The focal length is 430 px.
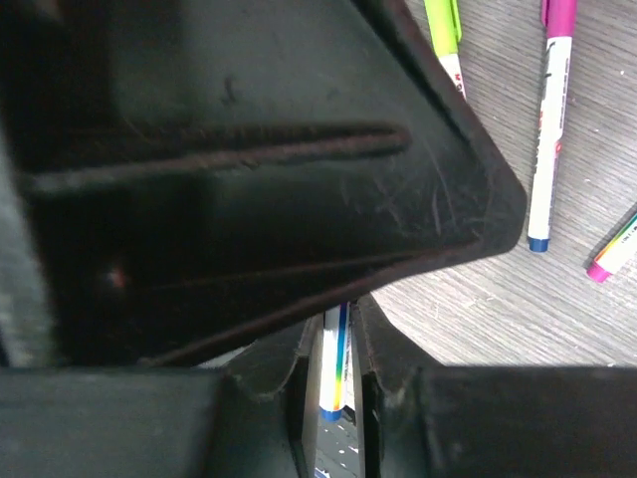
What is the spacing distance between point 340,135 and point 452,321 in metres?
0.21

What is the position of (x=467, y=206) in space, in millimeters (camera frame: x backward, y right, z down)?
(-77, 27, -6)

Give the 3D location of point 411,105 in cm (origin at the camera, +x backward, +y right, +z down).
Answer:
(-6.7, 1.5, -2.1)

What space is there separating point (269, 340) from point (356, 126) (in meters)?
0.05

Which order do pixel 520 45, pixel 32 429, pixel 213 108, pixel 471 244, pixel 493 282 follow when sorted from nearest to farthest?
pixel 32 429 → pixel 213 108 → pixel 471 244 → pixel 520 45 → pixel 493 282

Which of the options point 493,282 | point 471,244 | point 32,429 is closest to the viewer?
point 32,429

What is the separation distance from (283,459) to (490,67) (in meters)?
0.21

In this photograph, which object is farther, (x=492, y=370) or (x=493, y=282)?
(x=493, y=282)

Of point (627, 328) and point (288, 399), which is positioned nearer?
point (288, 399)

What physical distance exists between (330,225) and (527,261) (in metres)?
0.19

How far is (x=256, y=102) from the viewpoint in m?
0.06

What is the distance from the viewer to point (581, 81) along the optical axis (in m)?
0.19

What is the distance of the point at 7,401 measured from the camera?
34 millimetres

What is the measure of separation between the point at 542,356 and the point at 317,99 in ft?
0.75

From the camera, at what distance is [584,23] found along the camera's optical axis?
18.5cm

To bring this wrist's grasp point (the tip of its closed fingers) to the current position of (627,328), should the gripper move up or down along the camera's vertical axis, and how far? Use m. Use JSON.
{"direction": "down", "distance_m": 0.026}

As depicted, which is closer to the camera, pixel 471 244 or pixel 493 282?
pixel 471 244

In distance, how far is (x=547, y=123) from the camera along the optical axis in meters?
0.19

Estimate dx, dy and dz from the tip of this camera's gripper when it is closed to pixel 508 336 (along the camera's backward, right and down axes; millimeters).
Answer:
(-89, 102, 35)

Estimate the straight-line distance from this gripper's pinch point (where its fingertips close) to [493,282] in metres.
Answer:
0.12

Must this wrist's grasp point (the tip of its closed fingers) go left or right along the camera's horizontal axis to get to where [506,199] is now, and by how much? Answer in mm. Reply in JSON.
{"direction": "right", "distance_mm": 30}

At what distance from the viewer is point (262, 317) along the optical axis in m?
0.06

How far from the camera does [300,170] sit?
0.203 feet

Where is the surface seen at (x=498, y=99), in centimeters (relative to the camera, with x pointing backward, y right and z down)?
(-20.9, 8.9, -6.9)

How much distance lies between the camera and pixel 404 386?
41 millimetres

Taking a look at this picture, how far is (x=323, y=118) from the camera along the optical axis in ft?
0.20

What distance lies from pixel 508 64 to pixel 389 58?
172 millimetres
